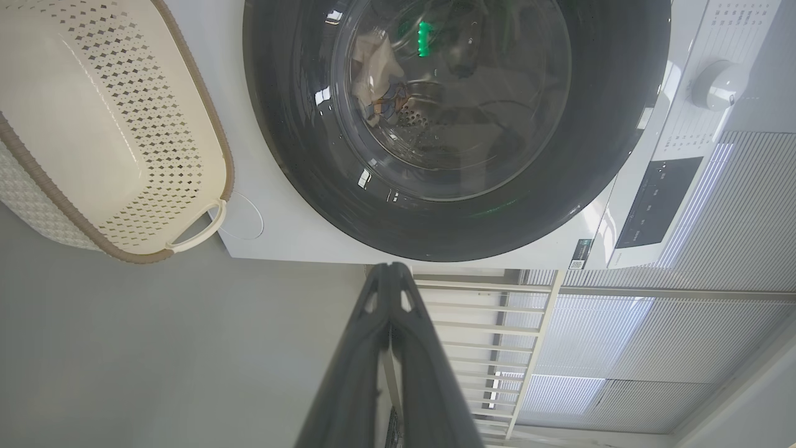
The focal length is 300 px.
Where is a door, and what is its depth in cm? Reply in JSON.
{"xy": [293, 156], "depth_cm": 38.8}
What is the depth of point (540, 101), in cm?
36.7
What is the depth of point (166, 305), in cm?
46.9
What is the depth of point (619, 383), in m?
1.657
